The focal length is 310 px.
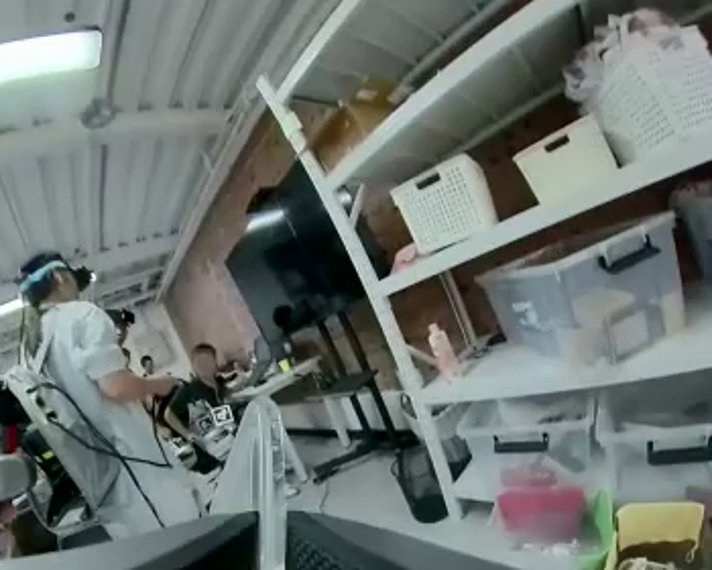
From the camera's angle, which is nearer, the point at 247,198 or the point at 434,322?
the point at 434,322

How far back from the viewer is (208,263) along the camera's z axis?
316.6 cm

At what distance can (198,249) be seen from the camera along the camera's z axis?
3258 mm

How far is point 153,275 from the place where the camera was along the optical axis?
4.093 meters

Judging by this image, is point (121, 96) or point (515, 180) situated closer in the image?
point (515, 180)

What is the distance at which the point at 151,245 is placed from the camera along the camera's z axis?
133.57 inches

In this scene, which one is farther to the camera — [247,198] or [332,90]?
[247,198]

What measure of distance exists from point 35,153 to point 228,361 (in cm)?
282.4

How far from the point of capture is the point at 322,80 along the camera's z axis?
120.4 cm

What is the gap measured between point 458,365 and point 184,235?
10.454ft

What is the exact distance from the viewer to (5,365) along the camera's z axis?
8.740ft

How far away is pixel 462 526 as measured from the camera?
1.005m

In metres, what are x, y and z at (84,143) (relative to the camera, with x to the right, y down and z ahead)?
(-1.593, -1.015, 1.468)

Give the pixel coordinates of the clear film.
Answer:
[257, 463]

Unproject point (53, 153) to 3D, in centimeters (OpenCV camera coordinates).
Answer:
(-175.5, -96.4, 135.3)

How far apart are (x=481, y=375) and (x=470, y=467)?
0.472 meters

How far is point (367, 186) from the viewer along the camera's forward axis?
52.78 inches

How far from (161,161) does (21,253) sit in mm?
1715
